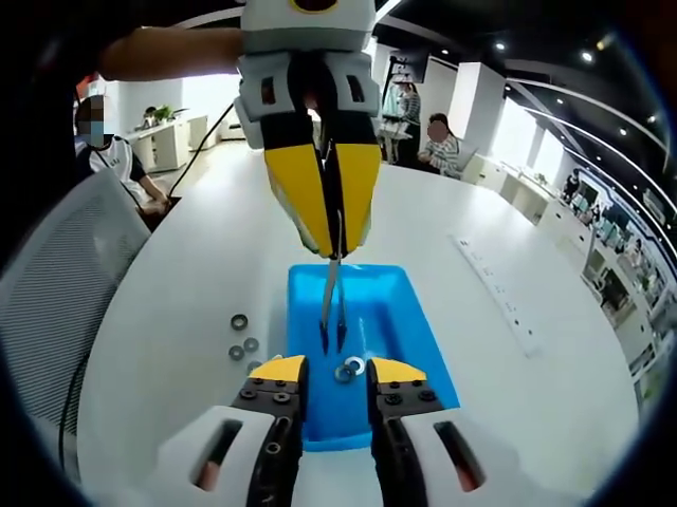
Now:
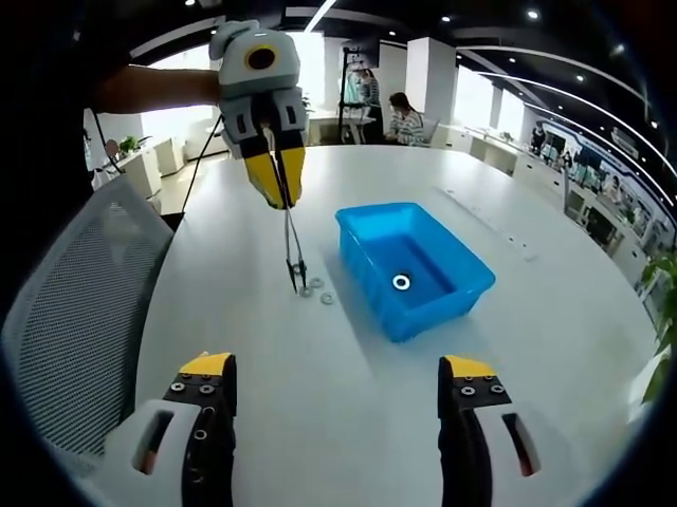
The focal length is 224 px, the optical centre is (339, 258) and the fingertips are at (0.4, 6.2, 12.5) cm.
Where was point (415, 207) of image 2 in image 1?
[399, 273]
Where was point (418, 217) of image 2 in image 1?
[400, 286]
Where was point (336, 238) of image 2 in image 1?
[284, 297]
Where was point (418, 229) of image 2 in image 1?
[396, 302]
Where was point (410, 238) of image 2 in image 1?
[387, 310]
